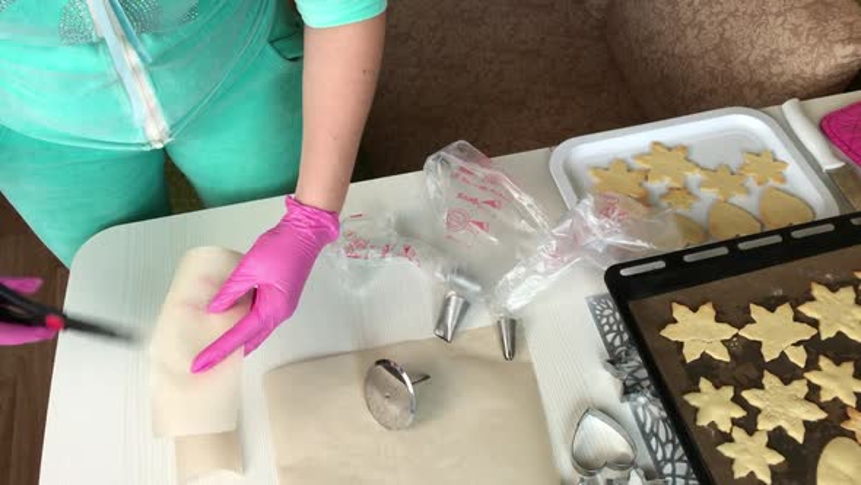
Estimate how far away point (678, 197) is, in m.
0.890
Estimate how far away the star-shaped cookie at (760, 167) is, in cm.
91.5
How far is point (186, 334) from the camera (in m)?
0.668
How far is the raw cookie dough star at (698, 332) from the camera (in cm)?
74.5
